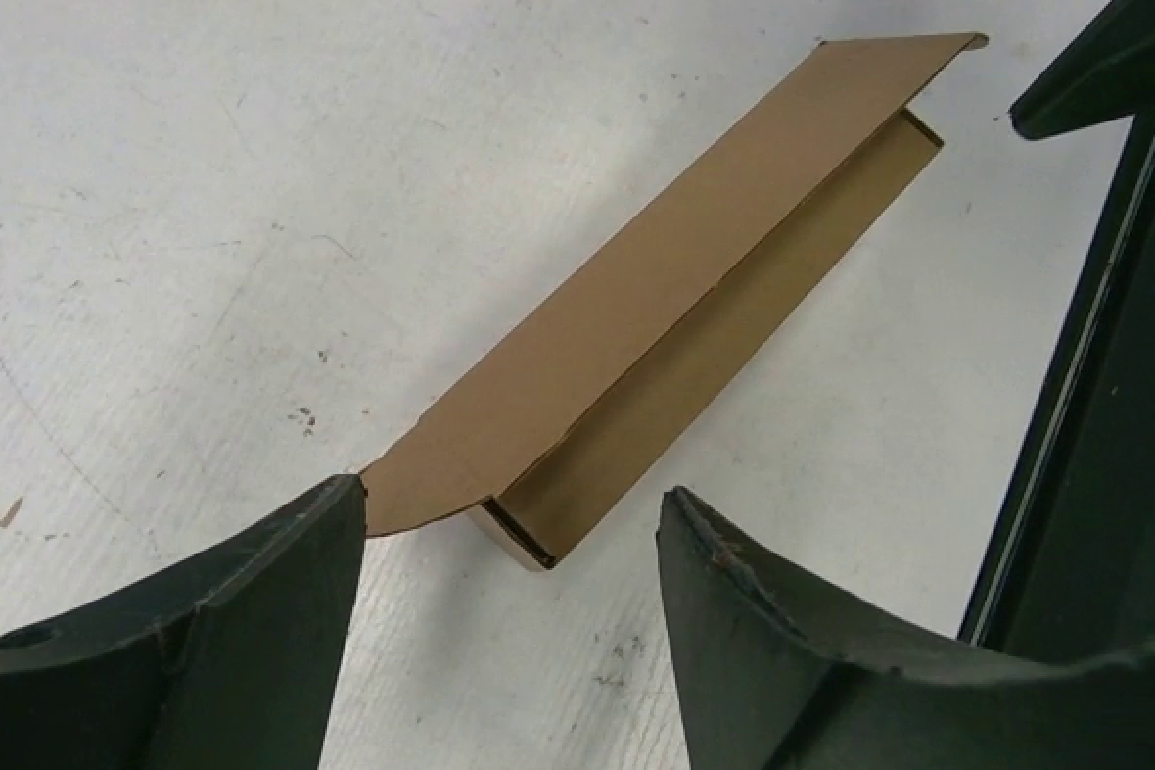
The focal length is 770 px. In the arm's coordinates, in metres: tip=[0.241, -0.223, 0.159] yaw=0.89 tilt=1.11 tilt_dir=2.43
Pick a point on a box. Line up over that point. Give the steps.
Box: at (558, 422)
Spot straight below the gripper: (503, 525)
Error right in the picture ≈ 0.012 m
Error up in the picture ≈ 0.021 m
Picture right, in the arm's axes = (cos(yaw), sin(yaw)) = (cos(0.89), sin(0.89)) = (0.629, 0.777)
Picture up, in the arm's axes = (-sin(yaw), cos(yaw)) = (-0.777, 0.629)
Move = error right × picture right + error up × picture up = 0.012 × (0.629, 0.777) + 0.021 × (-0.777, 0.629) = (-0.009, 0.023) m
New position = tip + move = (0.241, -0.223) + (-0.009, 0.023) = (0.232, -0.200) m
Distance to move = √((-0.009)² + 0.023²) = 0.025 m
Lined up already (within 0.02 m)? 0.025 ≥ 0.02, so no
